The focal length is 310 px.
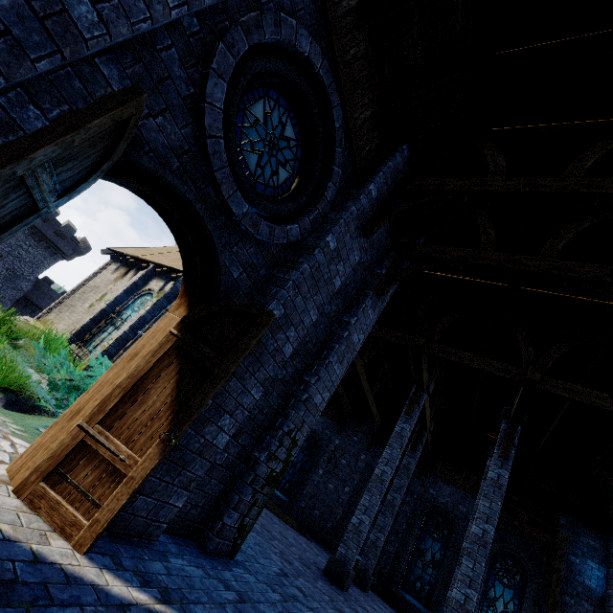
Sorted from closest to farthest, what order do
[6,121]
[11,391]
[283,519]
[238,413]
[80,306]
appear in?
[6,121], [238,413], [11,391], [283,519], [80,306]

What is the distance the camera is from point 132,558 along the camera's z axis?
2924mm

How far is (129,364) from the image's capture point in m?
3.33

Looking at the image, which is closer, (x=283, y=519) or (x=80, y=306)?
(x=283, y=519)

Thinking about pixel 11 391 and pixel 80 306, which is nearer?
pixel 11 391

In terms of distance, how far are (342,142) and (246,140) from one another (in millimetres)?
1746

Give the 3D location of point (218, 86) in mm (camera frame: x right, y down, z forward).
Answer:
(-875, -2194, 3059)

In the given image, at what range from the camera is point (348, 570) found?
8844 mm

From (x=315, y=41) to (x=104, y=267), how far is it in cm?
1940

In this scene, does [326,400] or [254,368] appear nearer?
[254,368]

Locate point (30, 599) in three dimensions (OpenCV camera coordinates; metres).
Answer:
(-1.63, 1.73, 1.81)

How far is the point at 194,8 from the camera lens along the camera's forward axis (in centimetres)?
250

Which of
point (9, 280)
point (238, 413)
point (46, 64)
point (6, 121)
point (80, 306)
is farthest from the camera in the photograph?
point (9, 280)

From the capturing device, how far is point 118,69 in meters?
2.48

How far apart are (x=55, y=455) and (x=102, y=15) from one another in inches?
136

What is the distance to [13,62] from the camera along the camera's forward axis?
1777 millimetres

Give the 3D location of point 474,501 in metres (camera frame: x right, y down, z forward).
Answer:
(8.32, 9.64, 15.16)

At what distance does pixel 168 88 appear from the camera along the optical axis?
281 cm

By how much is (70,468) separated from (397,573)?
16872 millimetres

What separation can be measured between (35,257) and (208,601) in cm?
4607

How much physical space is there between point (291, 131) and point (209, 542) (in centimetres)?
596

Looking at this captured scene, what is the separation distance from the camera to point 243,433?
4.70 meters

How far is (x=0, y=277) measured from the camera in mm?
34188
